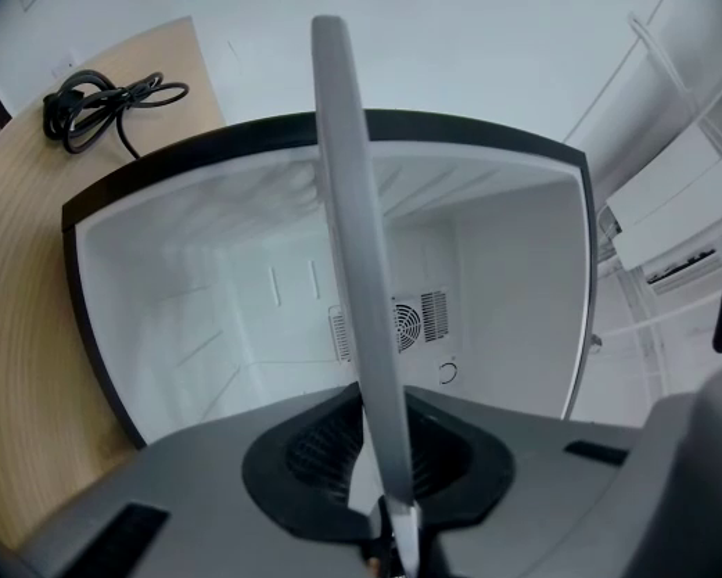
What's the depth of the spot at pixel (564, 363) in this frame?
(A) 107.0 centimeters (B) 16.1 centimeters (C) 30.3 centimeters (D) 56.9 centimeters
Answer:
B
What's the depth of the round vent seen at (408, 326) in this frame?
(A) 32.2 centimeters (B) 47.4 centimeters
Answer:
A
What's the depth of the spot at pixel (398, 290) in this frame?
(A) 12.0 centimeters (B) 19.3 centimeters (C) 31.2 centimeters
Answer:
C
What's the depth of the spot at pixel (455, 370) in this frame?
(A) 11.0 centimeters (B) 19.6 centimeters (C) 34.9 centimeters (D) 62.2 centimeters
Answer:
C
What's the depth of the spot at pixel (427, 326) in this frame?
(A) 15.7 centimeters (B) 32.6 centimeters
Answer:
B
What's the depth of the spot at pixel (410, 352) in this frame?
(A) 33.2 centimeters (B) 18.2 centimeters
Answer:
A
